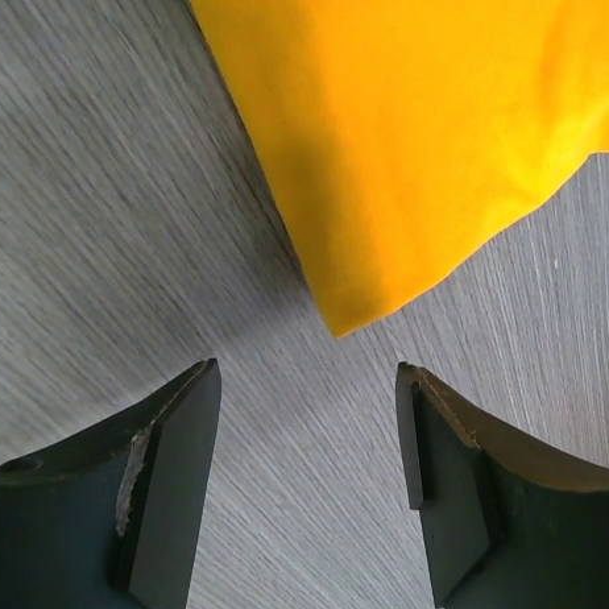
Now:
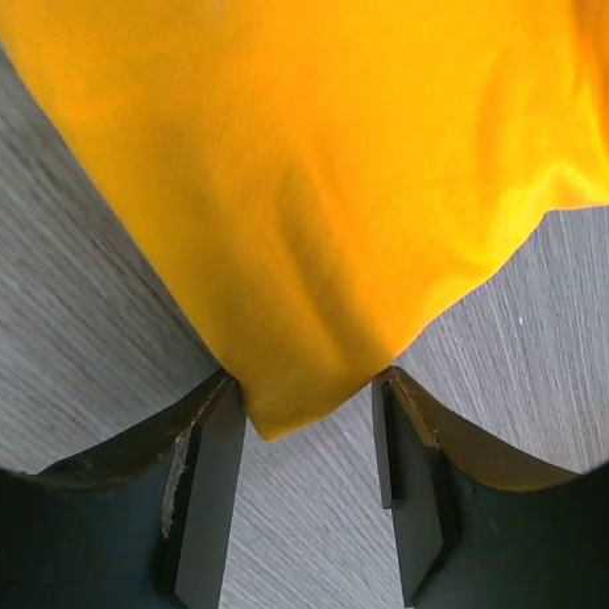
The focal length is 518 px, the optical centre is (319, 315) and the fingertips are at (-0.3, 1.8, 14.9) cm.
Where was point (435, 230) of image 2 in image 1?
[498, 153]
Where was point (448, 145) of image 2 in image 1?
[515, 75]
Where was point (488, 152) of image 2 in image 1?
[549, 83]
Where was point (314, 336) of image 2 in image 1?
[393, 231]
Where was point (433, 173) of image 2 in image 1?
[500, 100]
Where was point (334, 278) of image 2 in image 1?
[408, 184]
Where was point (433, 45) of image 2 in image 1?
out of view
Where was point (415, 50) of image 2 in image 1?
out of view
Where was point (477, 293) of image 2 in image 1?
[520, 230]
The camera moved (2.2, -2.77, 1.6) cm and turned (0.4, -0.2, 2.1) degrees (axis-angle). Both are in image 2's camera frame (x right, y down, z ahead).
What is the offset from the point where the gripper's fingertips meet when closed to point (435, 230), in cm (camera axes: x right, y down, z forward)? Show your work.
Same point in image 1: (498, 153)
Lens distortion: small
Corrected for the turn = (498, 153) rotated by (-0.4, 0.2, -2.1) degrees = (494, 150)
Parallax in y = 150 - 230 = -80 px
Pixels from centre = 150 - 315 = -165 px
Depth = (focal length * move down - pixels from centre * move ahead) / parallax = (518 * (-2.77) - (-165) * 1.6) / (-80) = (-1434.86 - (-264)) / (-80) = -1170.86 / (-80) = 14.6 cm
Right of the camera = (x - centre x) * depth / focal length = (435 - 319) * 14.6 / 518 = 3.3 cm
Down from the camera = (y - centre y) * depth / focal length = (230 - 315) * 14.6 / 518 = -2.4 cm
Offset = (right, down, depth) - fingertips = (3.3, -2.4, 14.6) - (-0.3, 1.8, 14.9) = (3.6, -4.2, -0.3) cm
Between the fingers? no
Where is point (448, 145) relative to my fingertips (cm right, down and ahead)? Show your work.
Same point in image 1: (515, 75)
Lens distortion: small
Corrected for the turn = (515, 75) rotated by (-0.4, 0.2, -2.1) degrees = (508, 72)
Parallax in y = 72 - 145 = -73 px
Pixels from centre = 72 - 315 = -243 px
Depth = (focal length * move down - pixels from centre * move ahead) / parallax = (518 * (-2.77) - (-243) * 1.6) / (-73) = (-1434.86 - (-388.8)) / (-73) = -1046.06 / (-73) = 14.3 cm
Right of the camera = (x - centre x) * depth / focal length = (448 - 319) * 14.3 / 518 = 3.6 cm
Down from the camera = (y - centre y) * depth / focal length = (145 - 315) * 14.3 / 518 = -4.7 cm
Offset = (right, down, depth) - fingertips = (3.6, -4.7, 14.3) - (-0.3, 1.8, 14.9) = (3.9, -6.5, -0.6) cm
Between the fingers? no
